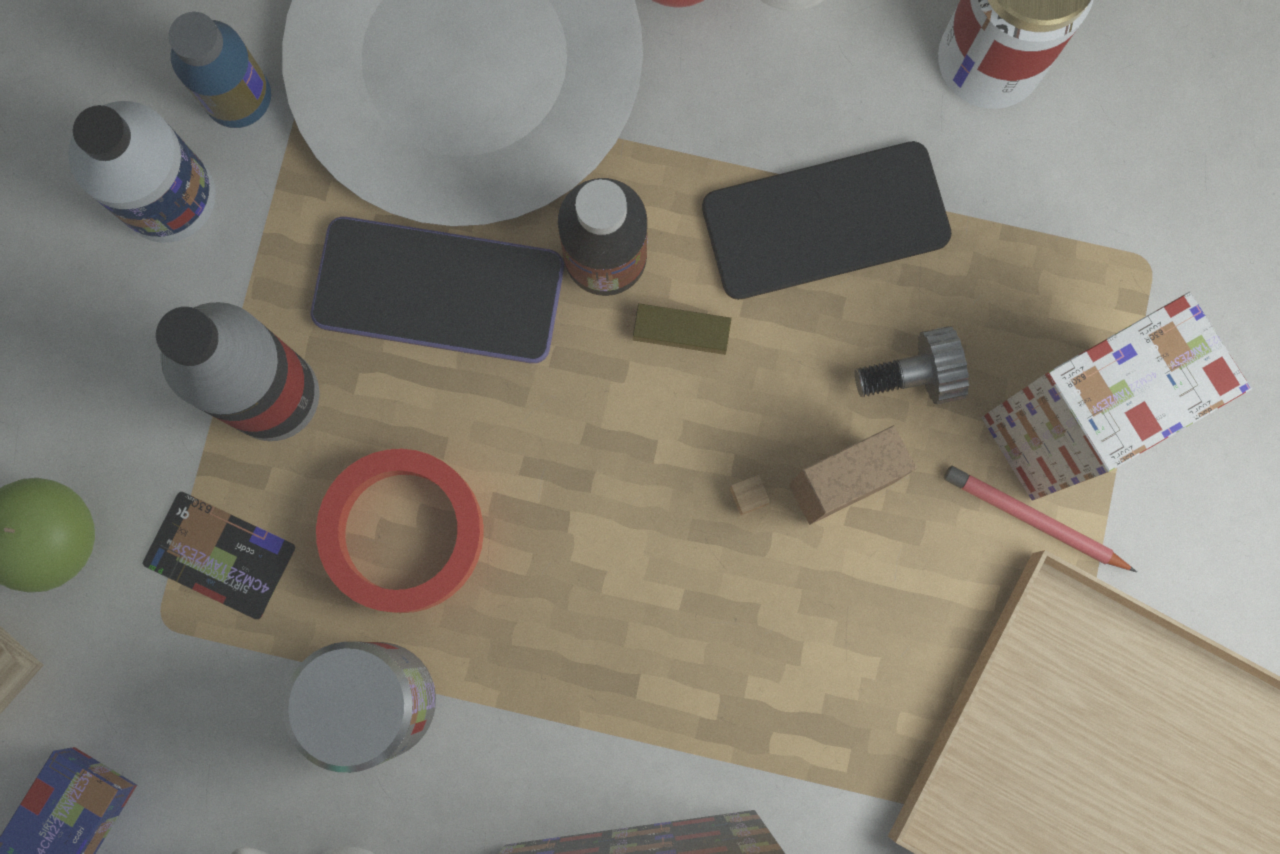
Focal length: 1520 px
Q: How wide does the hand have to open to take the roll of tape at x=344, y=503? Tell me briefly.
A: Around 10.6cm, I'd say.
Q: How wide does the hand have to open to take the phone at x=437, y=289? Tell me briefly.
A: 7.7cm, roughly.
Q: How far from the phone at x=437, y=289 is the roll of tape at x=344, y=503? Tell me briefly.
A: My estimate is 15.4cm.
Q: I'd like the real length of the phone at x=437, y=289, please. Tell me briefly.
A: I'd put the phone at x=437, y=289 at 15.9cm.
